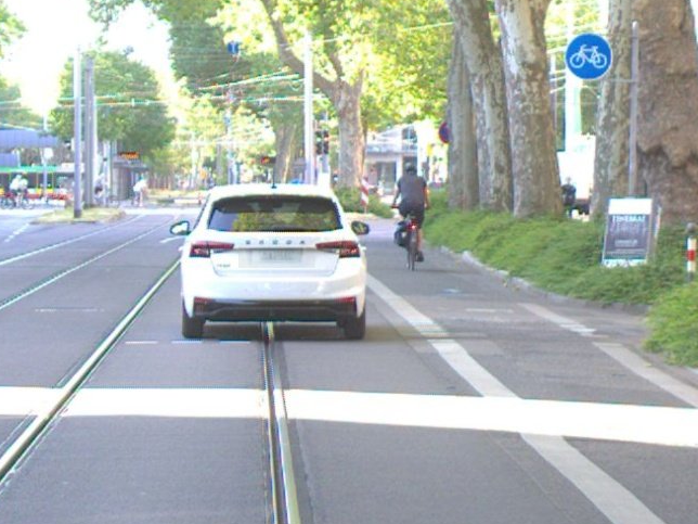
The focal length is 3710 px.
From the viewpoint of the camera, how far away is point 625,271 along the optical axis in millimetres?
45562

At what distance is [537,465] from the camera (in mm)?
19970

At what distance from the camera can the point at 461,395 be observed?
26076mm

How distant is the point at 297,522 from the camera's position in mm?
16244

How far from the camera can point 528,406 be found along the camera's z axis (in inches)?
983
